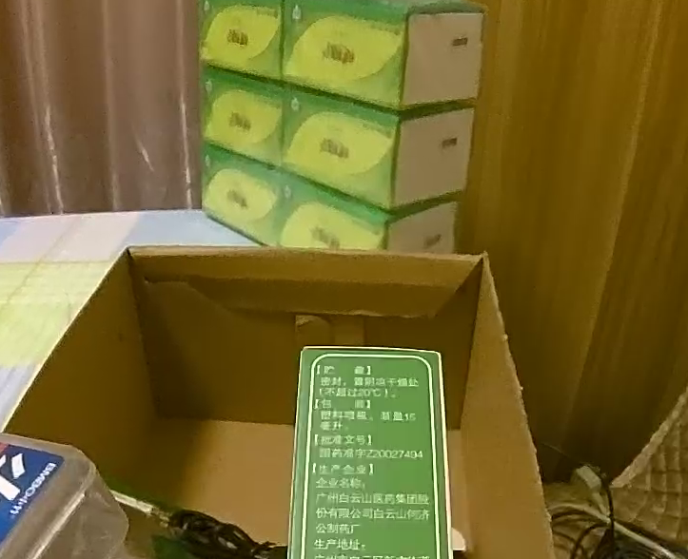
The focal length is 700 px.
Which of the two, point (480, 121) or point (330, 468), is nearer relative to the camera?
point (330, 468)

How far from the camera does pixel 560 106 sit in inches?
28.42

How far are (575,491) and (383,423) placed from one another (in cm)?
79.2

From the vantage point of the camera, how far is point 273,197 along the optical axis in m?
0.652

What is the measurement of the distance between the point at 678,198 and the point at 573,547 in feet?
1.408

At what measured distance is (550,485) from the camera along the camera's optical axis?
0.847m

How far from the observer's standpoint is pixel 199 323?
0.429 m

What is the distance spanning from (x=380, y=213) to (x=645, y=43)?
38.1 cm

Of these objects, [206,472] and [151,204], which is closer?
[206,472]

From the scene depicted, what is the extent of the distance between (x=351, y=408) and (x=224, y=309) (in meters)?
0.302

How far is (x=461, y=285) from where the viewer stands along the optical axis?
405 millimetres

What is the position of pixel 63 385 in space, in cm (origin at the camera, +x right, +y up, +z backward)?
(-13.6, -4.8, -32.4)

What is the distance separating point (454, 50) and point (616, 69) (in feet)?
0.894

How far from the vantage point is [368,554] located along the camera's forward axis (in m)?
0.110

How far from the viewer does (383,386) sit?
132mm

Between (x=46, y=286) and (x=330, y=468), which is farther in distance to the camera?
(x=46, y=286)

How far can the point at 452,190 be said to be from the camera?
1.965ft

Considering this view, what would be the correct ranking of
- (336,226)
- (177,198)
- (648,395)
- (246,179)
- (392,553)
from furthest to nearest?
(177,198) → (648,395) → (246,179) → (336,226) → (392,553)

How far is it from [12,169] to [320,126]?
1249 mm

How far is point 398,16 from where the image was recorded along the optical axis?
1.602ft

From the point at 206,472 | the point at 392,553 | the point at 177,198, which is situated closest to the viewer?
the point at 392,553

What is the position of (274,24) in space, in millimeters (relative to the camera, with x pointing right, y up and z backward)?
(-59, 219, -580)

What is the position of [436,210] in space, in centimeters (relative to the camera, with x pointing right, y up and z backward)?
(7.7, 5.9, -59.5)
